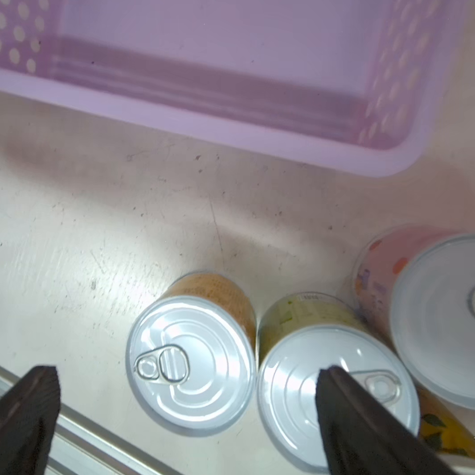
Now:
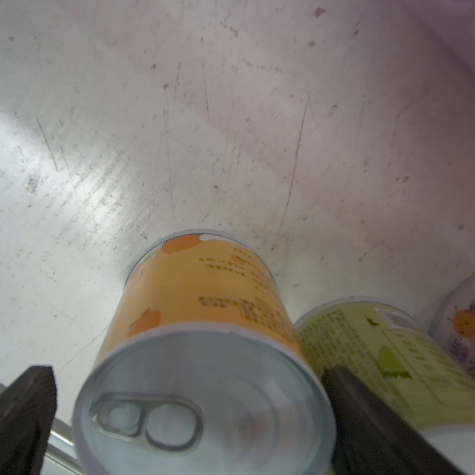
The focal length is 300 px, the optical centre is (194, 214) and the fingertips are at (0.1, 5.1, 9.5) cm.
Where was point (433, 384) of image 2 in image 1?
[301, 318]
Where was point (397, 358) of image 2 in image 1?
[291, 313]
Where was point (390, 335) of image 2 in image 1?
[294, 305]
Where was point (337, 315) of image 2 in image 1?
[275, 307]
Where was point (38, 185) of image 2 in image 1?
[96, 284]
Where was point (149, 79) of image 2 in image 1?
[134, 214]
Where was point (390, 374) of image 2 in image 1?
[283, 322]
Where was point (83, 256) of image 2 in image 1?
[125, 318]
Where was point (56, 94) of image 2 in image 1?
[96, 236]
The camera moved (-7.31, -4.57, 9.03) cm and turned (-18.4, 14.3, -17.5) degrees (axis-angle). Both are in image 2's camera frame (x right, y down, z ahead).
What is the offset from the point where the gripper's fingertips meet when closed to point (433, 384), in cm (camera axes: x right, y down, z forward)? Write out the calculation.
In image 1: (301, 318)
Lens distortion: small
With the camera's turn undone = (301, 318) rotated by (18.4, -14.3, 17.5) degrees = (200, 230)
Parallax in x = 200 - 433 = -233 px
Pixels from centre = 200 - 194 = 6 px
Depth = (focal length × move right - pixels from centre × move ahead) / parallax = (300 × (-7.31) - 6 × 9.03) / (-233) = (-2193 - 54.18) / (-233) = -2247.18 / (-233) = 9.6 cm
Right of the camera ≈ 7.7 cm
Down from the camera ≈ 5.1 cm
Offset = (right, down, depth) - fingertips = (7.7, 5.1, 9.6) - (0.1, 5.1, 9.5) = (7.6, 0.0, 0.1) cm
Between the fingers? no
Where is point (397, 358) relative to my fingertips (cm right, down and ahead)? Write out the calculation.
In image 1: (291, 313)
Lens distortion: small
With the camera's turn undone = (291, 313) rotated by (18.4, -14.3, 17.5) degrees = (194, 224)
Parallax in x = 194 - 397 = -203 px
Pixels from centre = 194 - 194 = 0 px
Depth = (focal length × move right - pixels from centre × move ahead) / parallax = (300 × (-7.31) - 0 × 9.03) / (-203) = (-2193 - 0) / (-203) = -2193 / (-203) = 10.8 cm
Right of the camera ≈ 7.3 cm
Down from the camera ≈ 4.9 cm
Offset = (right, down, depth) - fingertips = (7.3, 4.9, 10.8) - (0.1, 5.1, 9.5) = (7.2, -0.2, 1.3) cm
Between the fingers? no
